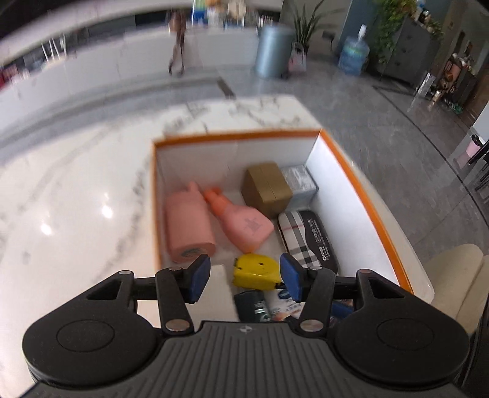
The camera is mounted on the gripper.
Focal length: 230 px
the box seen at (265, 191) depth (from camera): 28 cm
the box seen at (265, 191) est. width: 6 cm
